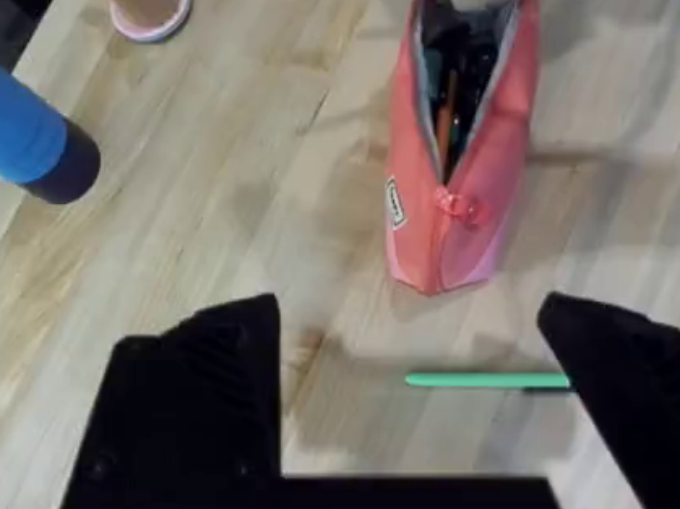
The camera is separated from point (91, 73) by 22.2 in.
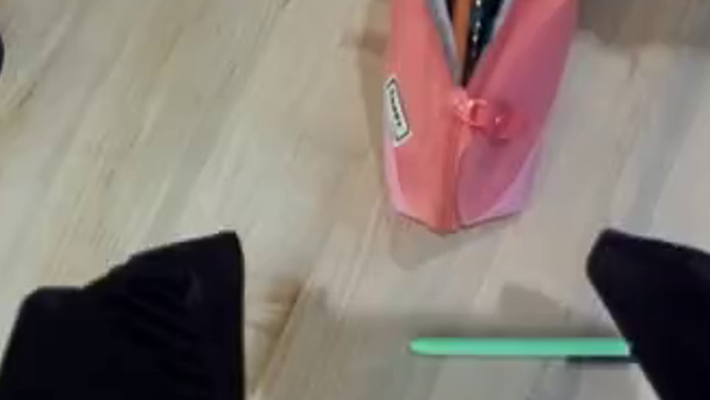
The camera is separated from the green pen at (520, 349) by 17.8 in.
